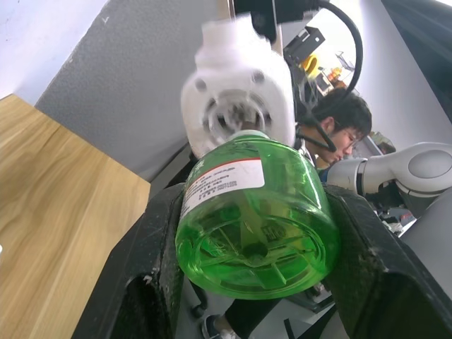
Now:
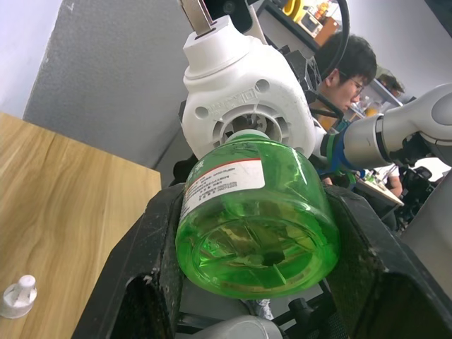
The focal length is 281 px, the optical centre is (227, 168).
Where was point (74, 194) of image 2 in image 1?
[63, 183]
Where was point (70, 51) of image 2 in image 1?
[94, 57]
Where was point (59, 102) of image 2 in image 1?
[72, 100]
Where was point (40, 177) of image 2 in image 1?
[35, 160]
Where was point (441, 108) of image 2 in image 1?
[417, 162]
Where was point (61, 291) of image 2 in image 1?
[23, 270]
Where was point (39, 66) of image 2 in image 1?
[62, 64]
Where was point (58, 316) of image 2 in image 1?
[13, 294]
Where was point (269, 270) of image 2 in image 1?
on the gripper
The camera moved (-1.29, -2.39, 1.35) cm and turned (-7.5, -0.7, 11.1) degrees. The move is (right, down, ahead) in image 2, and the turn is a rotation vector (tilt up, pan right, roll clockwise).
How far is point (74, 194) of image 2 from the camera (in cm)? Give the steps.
Same point in image 1: (63, 183)
Lens distortion: small
With the camera's turn undone = (63, 183) rotated by (7.5, 0.7, -11.1) degrees = (71, 177)
Shift in y = 177 - 194 = -17 px
Pixels from centre = 177 - 168 = 9 px
Depth = (focal length · move down - pixels from centre · move ahead) / shift = (281 · (-2.39) - 9 · 1.35) / (-17) = (-671.59 - 12.15) / (-17) = -683.74 / (-17) = 40.2 cm
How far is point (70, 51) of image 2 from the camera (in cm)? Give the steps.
Same point in image 1: (94, 57)
Lens distortion: small
With the camera's turn undone = (94, 57) rotated by (7.5, 0.7, -11.1) degrees = (67, 43)
Shift in y = 43 - 51 = -8 px, too small to triangulate
Depth ≈ 62.2 cm
